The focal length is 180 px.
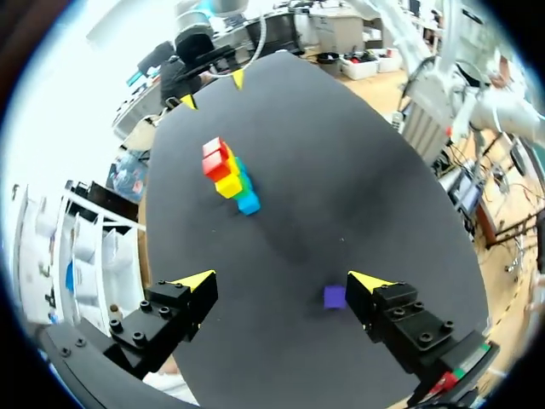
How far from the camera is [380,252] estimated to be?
245 mm

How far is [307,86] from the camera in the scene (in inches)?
16.83

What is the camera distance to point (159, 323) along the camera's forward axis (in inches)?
1.76

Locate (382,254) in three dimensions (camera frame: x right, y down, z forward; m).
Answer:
(0.160, 0.072, 0.242)

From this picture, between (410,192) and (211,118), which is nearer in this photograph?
(410,192)

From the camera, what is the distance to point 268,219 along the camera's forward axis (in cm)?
31.7

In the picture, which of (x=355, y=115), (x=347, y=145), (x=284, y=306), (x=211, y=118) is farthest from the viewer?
(x=211, y=118)

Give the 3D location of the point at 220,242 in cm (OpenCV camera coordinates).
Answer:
(-11.5, 6.6, 32.7)

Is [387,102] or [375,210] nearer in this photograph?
[375,210]

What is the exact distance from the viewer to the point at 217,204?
360 millimetres

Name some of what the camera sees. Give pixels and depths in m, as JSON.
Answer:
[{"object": "small purple cube", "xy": [335, 296], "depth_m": 0.217}]

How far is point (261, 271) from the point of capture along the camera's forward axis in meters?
0.287

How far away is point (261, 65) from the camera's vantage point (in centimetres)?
55.9

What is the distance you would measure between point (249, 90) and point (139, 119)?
3297 millimetres

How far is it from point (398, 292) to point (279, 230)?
0.247 meters

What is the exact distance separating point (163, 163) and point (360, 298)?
621 mm

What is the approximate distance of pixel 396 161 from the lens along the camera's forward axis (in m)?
0.286

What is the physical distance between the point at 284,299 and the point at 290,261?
0.064 metres
